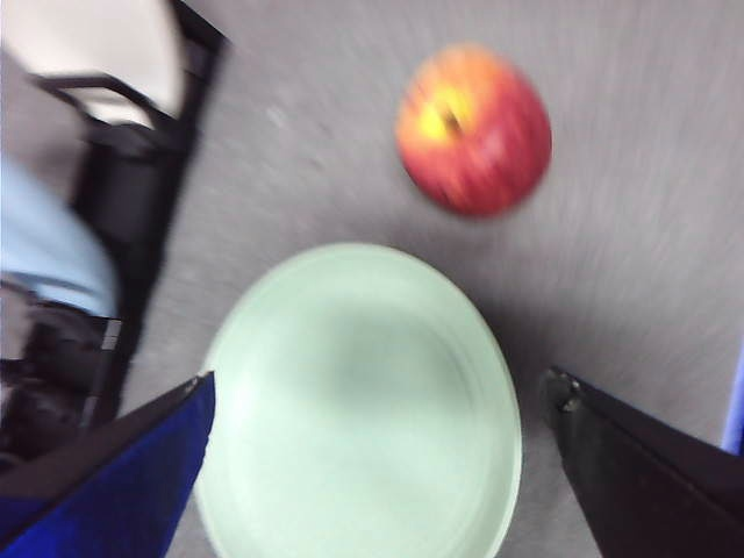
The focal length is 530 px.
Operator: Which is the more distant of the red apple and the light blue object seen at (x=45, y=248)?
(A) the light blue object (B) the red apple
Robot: A
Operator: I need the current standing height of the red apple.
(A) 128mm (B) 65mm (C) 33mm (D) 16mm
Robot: B
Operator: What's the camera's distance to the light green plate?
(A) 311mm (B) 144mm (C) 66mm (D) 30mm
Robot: A
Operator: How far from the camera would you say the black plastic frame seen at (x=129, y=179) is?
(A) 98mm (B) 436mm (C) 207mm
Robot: B
